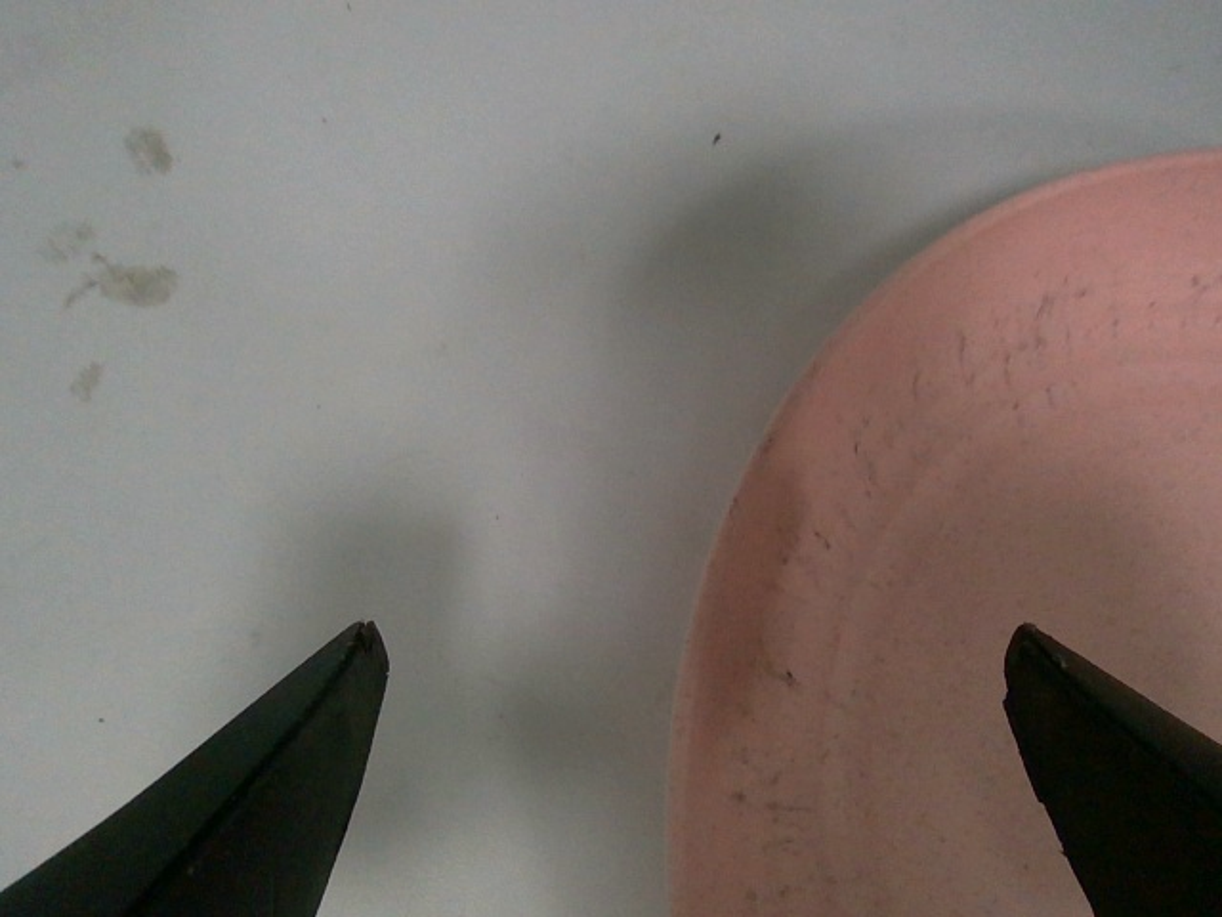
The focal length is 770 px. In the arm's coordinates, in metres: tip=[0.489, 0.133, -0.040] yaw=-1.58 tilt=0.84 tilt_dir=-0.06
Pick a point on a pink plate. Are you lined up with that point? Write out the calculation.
Pink plate: at (990, 459)
Spot straight below the gripper: (641, 652)
Offset right in the image ≈ 0.065 m
Offset up in the image ≈ 0.037 m
Image right, in the arm's axes = (cos(yaw), sin(yaw)) = (cos(-1.58), sin(-1.58)) = (-0.009, -1.000)
Image up, in the arm's axes = (-sin(yaw), cos(yaw)) = (1.000, -0.009)
Move = offset right × image right + offset up × image up = 0.065 × (-0.009, -1.000) + 0.037 × (1.000, -0.009) = (0.036, -0.065) m
New position = tip + move = (0.489, 0.133) + (0.036, -0.065) = (0.525, 0.068) m
Length of the move = √(0.036² + (-0.065)²) = 0.074 m
Lined up (within 0.02 m)? 0.074 ≥ 0.02, so no
